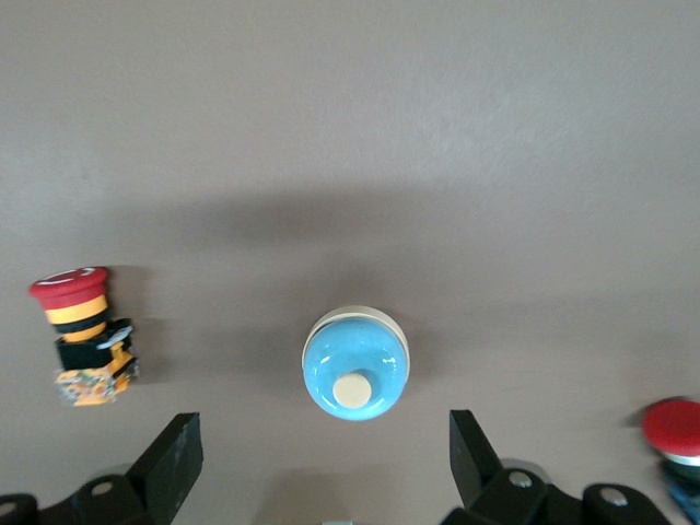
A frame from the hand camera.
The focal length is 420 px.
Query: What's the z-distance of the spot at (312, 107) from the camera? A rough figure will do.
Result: Looks like 23 cm.
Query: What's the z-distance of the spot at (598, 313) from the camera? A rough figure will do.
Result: Looks like 24 cm.
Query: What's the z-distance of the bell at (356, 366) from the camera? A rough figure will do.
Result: Looks like 22 cm.
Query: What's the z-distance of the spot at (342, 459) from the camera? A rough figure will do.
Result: Looks like 28 cm.
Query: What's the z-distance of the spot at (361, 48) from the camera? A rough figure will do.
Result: Looks like 22 cm.
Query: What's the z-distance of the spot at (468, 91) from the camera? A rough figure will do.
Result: Looks like 22 cm.
